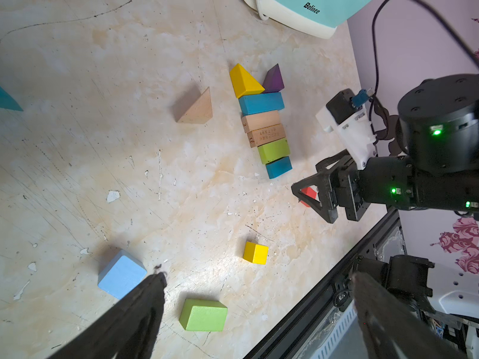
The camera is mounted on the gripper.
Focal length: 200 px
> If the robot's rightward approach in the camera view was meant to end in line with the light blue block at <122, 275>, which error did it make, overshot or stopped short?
Overshot
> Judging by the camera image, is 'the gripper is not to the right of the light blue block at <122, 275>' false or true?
False
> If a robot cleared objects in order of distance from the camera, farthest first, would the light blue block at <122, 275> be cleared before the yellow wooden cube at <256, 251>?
No
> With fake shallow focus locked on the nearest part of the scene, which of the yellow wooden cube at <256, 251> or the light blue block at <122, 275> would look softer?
The yellow wooden cube
